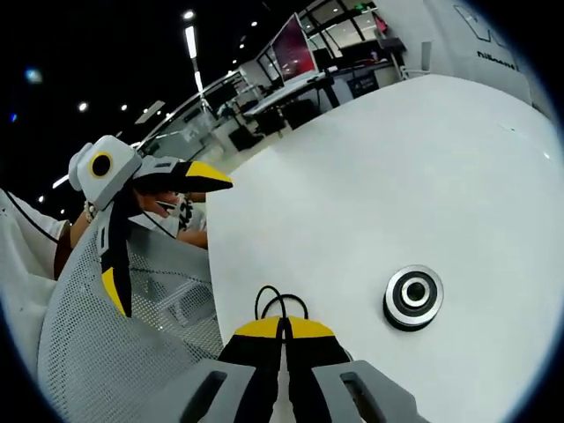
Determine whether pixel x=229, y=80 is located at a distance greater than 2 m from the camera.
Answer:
yes
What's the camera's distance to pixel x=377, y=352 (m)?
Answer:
around 0.092 m
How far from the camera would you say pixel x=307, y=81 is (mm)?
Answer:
around 404 mm
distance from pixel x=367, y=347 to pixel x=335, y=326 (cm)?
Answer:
around 3.1 cm
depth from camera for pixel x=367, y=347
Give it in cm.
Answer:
around 9.8 cm
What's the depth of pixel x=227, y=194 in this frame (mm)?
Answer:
around 373 mm
